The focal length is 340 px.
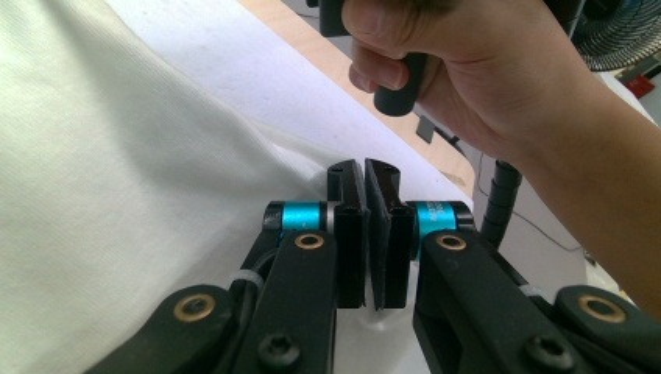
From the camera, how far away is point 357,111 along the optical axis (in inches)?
11.85

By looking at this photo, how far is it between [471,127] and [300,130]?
0.12 metres

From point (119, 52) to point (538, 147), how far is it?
0.706ft

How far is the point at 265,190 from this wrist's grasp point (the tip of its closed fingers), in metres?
0.08

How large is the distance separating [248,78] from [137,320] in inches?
6.99

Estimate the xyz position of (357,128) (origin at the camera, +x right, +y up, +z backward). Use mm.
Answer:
(23, 49, -286)

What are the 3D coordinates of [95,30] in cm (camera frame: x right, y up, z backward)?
(-11.7, 7.8, -16.7)

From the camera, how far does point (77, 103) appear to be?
16.2 cm

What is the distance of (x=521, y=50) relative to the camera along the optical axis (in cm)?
13.4

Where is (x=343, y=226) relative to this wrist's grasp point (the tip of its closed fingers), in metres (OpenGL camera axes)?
(-0.006, -0.003, 0.027)

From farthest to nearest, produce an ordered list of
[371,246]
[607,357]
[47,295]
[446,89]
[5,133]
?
[446,89] > [5,133] > [47,295] > [371,246] > [607,357]

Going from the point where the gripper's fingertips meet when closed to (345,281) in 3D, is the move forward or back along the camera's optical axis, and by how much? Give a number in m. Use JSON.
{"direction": "back", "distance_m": 0.024}

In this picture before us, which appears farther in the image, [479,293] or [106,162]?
[106,162]

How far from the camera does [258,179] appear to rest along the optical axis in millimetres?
180

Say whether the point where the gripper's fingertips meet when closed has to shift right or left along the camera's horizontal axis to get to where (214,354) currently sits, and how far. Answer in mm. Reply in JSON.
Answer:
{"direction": "left", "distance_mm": 28}

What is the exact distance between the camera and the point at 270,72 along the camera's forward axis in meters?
0.27

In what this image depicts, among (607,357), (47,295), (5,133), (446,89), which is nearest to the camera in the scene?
(607,357)

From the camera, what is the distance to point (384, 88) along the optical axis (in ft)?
0.62

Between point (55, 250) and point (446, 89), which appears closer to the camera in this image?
point (55, 250)

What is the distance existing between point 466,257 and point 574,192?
0.477ft

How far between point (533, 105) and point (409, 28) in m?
0.07

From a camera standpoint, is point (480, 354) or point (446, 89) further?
point (446, 89)

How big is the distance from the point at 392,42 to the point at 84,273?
15.1 centimetres

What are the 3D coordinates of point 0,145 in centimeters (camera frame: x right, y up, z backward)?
(-13.7, 1.7, -14.0)

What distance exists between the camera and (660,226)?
156 mm

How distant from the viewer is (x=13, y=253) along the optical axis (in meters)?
0.12

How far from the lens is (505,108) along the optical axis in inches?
6.07
